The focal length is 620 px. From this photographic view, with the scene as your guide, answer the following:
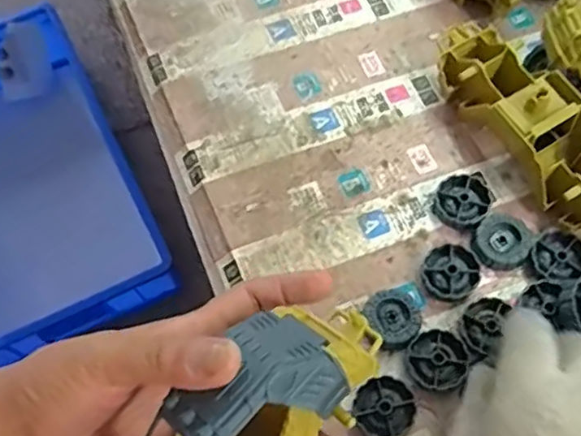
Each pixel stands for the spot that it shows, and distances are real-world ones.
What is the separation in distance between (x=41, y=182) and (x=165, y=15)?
86.4 centimetres

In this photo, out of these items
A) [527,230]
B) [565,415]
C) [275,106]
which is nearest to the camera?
[565,415]

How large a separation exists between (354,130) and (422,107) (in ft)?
0.191

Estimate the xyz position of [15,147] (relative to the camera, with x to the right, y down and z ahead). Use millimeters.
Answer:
(-550, -138, 1316)

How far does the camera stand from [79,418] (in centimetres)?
27.7

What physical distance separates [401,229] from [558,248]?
4.25 inches

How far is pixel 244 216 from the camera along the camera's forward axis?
448 mm

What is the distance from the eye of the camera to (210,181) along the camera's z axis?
1.518 feet

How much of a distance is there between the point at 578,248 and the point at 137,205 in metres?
1.023

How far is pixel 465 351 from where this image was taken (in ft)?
1.257

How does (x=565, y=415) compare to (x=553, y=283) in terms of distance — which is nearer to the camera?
(x=565, y=415)

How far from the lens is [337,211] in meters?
0.444

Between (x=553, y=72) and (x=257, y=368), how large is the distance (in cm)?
31.4

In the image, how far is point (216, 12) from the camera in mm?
538

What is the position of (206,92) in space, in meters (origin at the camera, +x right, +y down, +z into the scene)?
(-0.063, -0.096, 0.497)

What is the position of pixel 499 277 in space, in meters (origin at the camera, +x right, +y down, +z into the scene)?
(0.144, 0.041, 0.415)

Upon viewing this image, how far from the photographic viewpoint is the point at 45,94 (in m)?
1.369

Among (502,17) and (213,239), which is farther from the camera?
(502,17)

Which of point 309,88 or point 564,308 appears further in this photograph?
point 309,88

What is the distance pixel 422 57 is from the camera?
1.660ft

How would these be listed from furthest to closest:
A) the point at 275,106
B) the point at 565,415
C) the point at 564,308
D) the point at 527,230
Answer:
the point at 275,106, the point at 527,230, the point at 564,308, the point at 565,415

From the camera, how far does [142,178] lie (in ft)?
4.271

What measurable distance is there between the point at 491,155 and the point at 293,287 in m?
0.213
